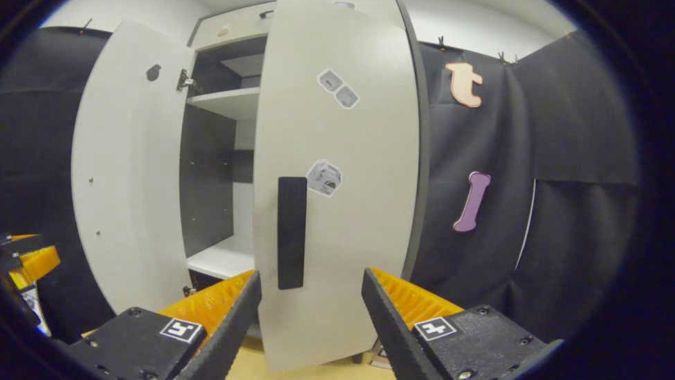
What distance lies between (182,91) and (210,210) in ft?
1.157

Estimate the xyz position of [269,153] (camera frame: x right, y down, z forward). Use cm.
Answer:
(-9.4, -5.8, 29.5)

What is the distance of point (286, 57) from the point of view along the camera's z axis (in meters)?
0.285

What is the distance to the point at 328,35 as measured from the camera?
29.3 cm

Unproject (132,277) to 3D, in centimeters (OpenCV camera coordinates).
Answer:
(-36.4, 19.0, 24.3)

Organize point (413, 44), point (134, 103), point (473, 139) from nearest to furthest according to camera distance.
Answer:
point (134, 103) → point (413, 44) → point (473, 139)

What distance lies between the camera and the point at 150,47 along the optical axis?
21.0 cm

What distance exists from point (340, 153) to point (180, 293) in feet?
1.673

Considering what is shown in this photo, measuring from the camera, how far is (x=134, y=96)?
22.4cm

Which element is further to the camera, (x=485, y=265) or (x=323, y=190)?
(x=485, y=265)

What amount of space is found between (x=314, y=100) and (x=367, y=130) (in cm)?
9.2

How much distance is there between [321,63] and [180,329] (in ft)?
1.247

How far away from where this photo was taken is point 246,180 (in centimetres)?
63.0

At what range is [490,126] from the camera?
0.790 metres

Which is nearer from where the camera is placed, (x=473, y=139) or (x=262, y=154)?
(x=262, y=154)

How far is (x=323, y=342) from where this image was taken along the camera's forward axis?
36.0 cm

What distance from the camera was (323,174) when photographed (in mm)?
319

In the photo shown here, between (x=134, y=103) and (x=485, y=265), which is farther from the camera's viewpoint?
(x=485, y=265)

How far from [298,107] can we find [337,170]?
0.120 meters

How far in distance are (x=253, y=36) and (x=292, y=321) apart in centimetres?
66.3

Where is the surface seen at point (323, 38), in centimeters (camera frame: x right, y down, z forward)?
(-1.1, -28.8, 29.3)

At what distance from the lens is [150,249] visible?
303mm

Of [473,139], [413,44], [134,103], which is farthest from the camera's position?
[473,139]
